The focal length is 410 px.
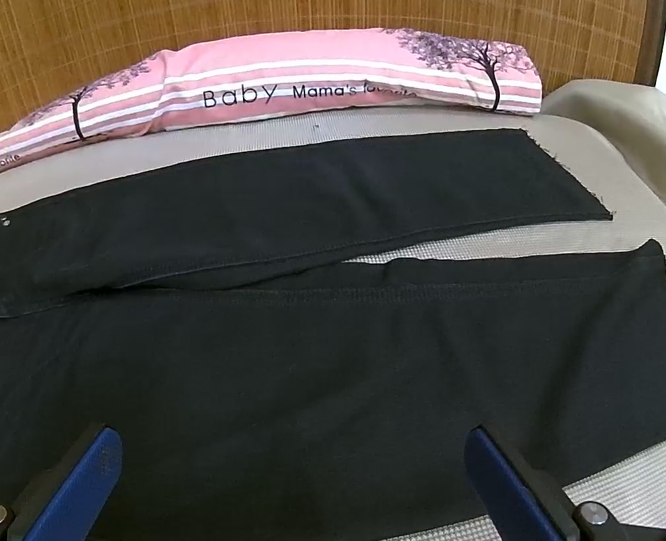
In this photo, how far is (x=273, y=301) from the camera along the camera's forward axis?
29.1cm

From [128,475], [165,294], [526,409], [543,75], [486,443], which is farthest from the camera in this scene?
[543,75]

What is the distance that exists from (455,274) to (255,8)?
54.4 centimetres

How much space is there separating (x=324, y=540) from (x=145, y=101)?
530 millimetres

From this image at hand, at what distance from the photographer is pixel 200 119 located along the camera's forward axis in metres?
0.497

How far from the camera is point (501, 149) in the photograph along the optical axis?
1.515ft

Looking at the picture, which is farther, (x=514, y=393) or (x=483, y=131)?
(x=483, y=131)

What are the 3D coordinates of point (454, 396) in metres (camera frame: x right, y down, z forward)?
(0.076, 0.076, 0.235)

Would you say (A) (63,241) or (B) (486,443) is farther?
(A) (63,241)

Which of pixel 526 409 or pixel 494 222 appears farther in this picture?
pixel 494 222

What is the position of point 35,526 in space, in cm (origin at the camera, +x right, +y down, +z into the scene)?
(-5.8, 4.9, 5.2)

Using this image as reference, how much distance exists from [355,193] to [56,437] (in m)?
0.323

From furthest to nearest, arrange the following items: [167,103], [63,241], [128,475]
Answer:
[167,103] > [63,241] > [128,475]

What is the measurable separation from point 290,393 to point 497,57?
555mm

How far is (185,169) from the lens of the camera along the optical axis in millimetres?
429

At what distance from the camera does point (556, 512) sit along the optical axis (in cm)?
6.5

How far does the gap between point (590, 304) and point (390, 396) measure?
190 mm

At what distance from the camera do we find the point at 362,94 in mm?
505

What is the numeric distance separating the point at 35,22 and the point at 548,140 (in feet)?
2.832

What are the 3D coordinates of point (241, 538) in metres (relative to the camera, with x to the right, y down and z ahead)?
(-0.045, 0.137, 0.174)

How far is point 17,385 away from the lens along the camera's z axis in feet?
0.753

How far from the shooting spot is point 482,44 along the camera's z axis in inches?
20.98

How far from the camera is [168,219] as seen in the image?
0.359 m
